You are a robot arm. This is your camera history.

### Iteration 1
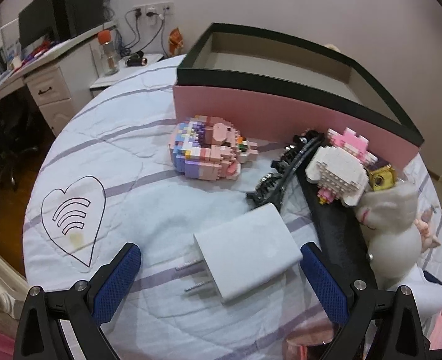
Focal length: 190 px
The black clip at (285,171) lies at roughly 13.4 centimeters from the camera.
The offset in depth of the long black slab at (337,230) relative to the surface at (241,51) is -17.3 centimeters.
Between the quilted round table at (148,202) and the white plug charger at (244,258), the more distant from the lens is the quilted round table.
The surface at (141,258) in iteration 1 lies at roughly 10.0 centimeters from the camera.

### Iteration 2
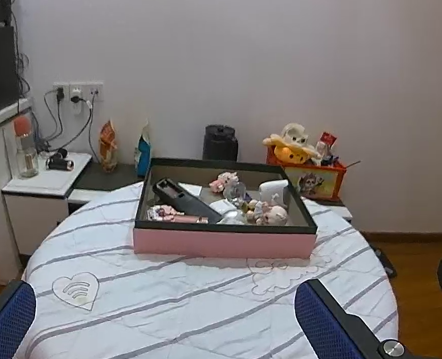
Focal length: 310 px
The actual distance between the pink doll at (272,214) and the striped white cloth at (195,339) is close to 26.2 centimeters.
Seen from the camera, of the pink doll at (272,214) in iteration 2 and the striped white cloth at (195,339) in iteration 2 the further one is the pink doll.
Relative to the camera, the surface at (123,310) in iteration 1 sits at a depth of 8.0 centimeters.
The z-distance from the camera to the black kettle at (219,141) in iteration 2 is 132.1 centimeters.
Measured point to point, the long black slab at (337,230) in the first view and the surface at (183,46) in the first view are 112.8 centimeters apart.
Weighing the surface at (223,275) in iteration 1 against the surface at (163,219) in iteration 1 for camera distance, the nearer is the surface at (223,275) in iteration 1.
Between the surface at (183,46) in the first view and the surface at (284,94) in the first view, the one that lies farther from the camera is the surface at (183,46) in the first view.
